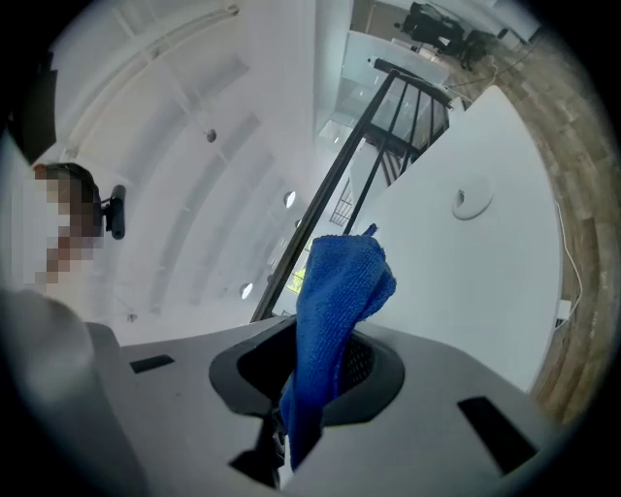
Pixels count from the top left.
**Question:** I'd like to know how much farther the spot at [255, 117] is than the blue cloth located at [334, 312] from where the camera is.
**Answer:** 9.9 feet

**Question:** I'd like to know how much farther the spot at [215, 266] is than the spot at [334, 355] from where the camera is.
**Answer:** 14.4 feet

**Question:** I'd like to know how much farther the spot at [203, 267] is than the spot at [238, 157] from where the camera is.
**Answer:** 1.8 feet

